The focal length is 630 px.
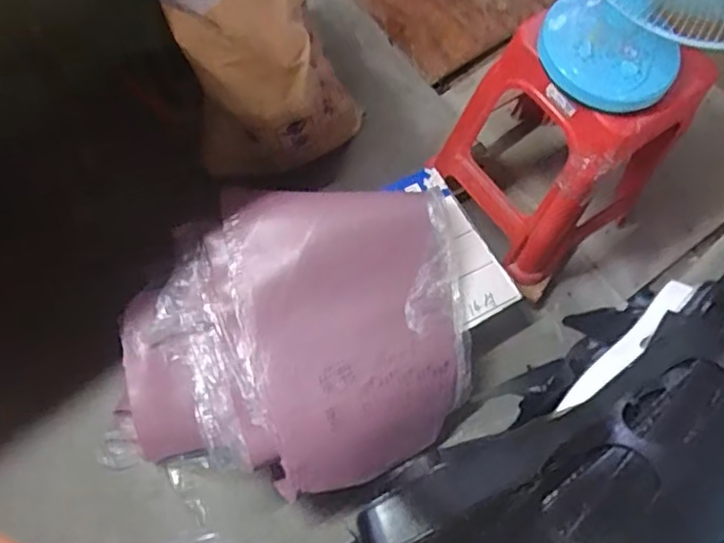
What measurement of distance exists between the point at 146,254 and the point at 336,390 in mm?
700

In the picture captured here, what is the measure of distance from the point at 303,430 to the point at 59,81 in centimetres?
84.3

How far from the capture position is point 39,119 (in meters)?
1.326

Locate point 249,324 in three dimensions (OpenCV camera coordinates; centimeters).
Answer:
(-21.6, 10.2, 122.0)

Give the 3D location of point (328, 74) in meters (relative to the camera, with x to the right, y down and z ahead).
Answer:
(-0.082, -0.483, 1.555)

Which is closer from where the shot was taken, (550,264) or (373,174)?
(550,264)

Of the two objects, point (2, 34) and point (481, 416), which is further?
point (481, 416)

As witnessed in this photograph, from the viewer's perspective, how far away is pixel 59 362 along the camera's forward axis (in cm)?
161.6

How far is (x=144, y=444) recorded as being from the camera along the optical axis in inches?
49.24

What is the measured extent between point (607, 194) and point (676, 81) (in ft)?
0.989

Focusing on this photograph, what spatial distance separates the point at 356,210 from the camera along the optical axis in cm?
130.9

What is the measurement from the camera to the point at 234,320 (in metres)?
1.218

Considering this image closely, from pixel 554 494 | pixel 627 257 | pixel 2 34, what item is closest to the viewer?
pixel 554 494

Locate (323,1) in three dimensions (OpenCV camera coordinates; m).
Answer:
(-0.116, -0.807, 1.894)

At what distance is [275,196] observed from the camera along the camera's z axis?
1293 mm

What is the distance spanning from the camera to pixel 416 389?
119.5 centimetres

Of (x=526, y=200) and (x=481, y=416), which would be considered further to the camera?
(x=526, y=200)

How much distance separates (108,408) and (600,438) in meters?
0.921

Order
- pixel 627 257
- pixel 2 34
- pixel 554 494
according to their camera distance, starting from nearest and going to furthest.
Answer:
pixel 554 494 → pixel 2 34 → pixel 627 257

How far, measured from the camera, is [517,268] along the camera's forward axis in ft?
4.632

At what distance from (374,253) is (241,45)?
1.545ft

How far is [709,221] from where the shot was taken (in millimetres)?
1582

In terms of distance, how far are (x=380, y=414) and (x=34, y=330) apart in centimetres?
94.6
